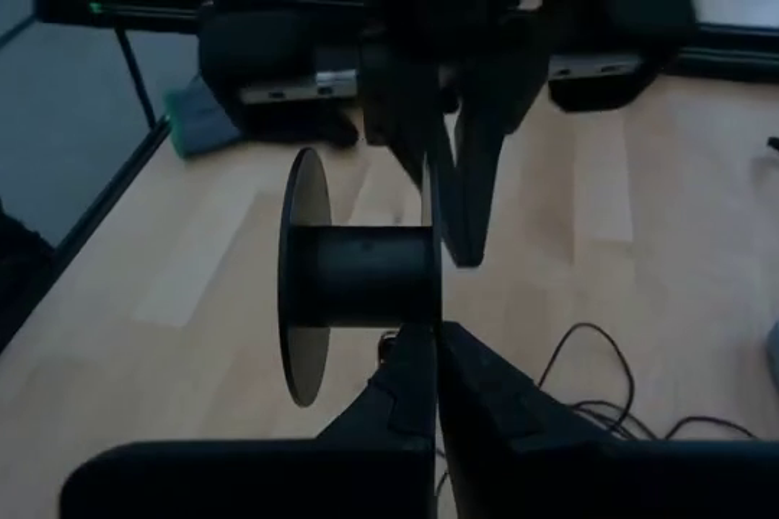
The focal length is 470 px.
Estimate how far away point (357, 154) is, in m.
0.42
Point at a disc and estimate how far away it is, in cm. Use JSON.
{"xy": [305, 339], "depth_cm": 12.1}
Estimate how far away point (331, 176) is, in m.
0.41
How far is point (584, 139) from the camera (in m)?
0.42
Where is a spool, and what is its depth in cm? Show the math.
Location: (359, 273)
Edge pixels: (279, 277), (439, 277)
Size in the image = 439 - 279 = 160 px
Physical size ≈ 3.9 cm
Distance from the camera = focal length * physical size / size in the image = 470 * 3.9 / 160 = 11.5 cm
